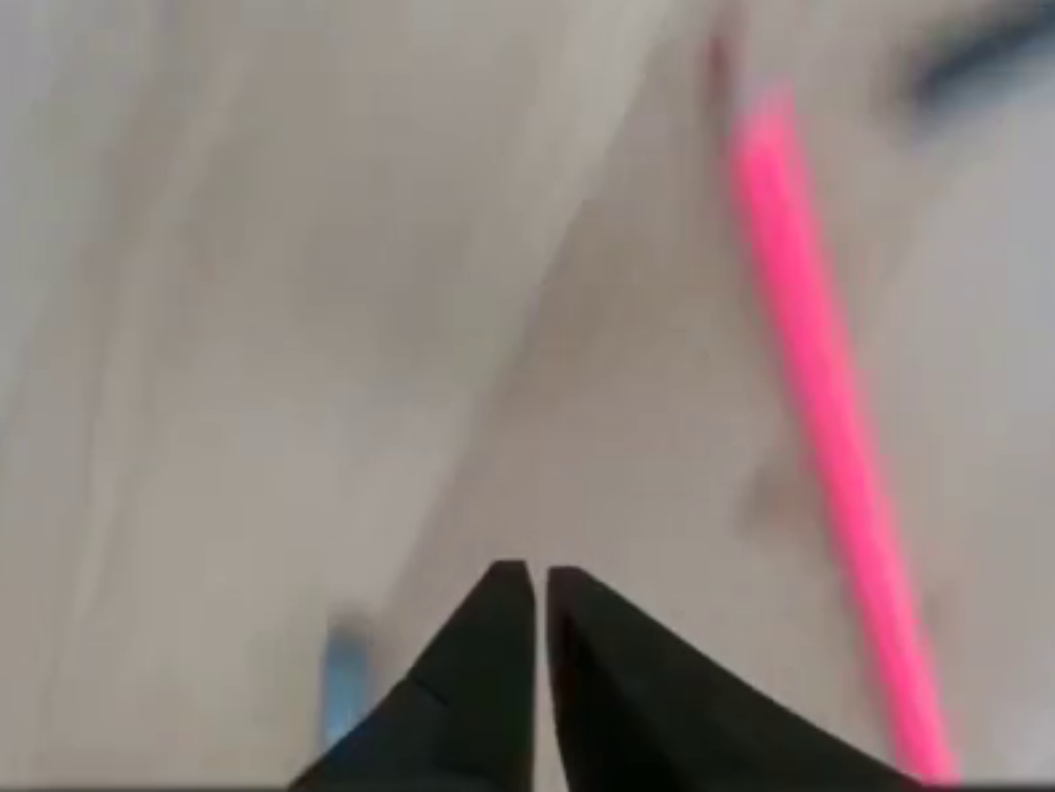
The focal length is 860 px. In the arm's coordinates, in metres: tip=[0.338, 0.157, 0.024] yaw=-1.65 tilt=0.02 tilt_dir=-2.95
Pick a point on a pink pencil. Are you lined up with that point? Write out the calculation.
Pink pencil: pixel (833, 426)
Where the gripper would land: (515, 502)
Offset right in the picture ≈ 0.049 m
Offset up in the picture ≈ 0.013 m
Picture right, in the arm's axes = (cos(yaw), sin(yaw)) = (cos(-1.65), sin(-1.65)) = (-0.079, -0.997)
Picture up, in the arm's axes = (-sin(yaw), cos(yaw)) = (0.997, -0.079)
Move = offset right * picture right + offset up * picture up = 0.049 * (-0.079, -0.997) + 0.013 * (0.997, -0.079) = (0.009, -0.050) m
Target = tip + move = (0.338, 0.157) + (0.009, -0.050) = (0.347, 0.107) m
Length of the move = sqrt(0.009^2 + (-0.050)^2) = 0.051 m
Lined up (within 0.02 m)? 0.051 >= 0.02, so no
